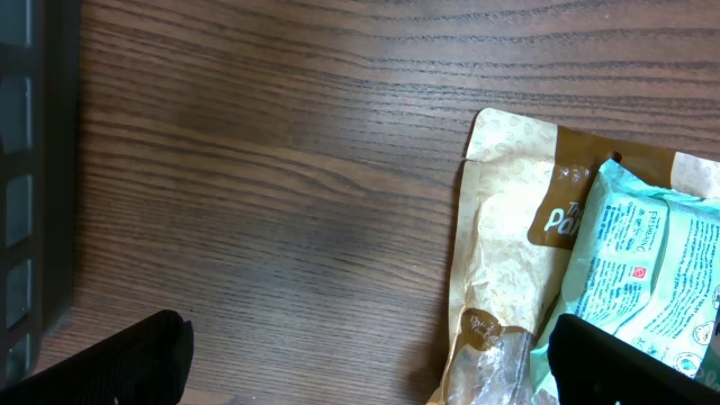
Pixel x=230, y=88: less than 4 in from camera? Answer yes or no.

No.

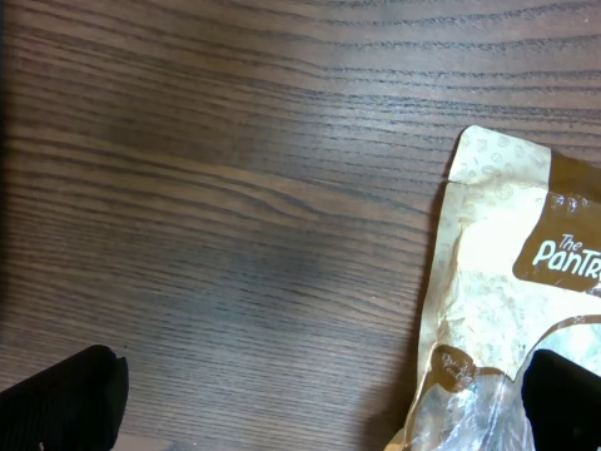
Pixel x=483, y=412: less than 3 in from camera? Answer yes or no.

No.

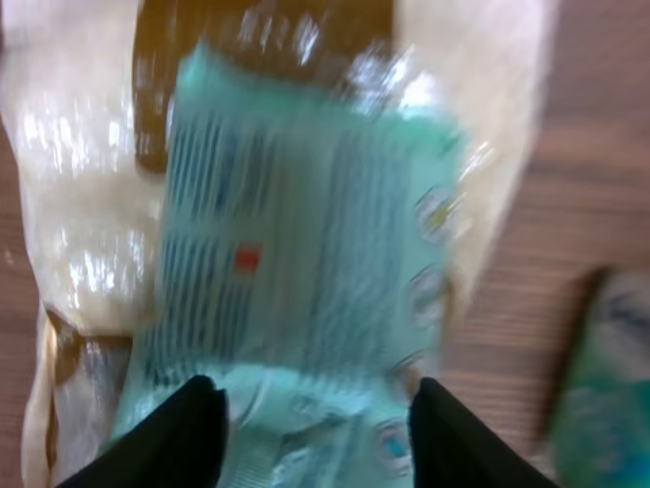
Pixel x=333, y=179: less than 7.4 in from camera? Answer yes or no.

Yes.

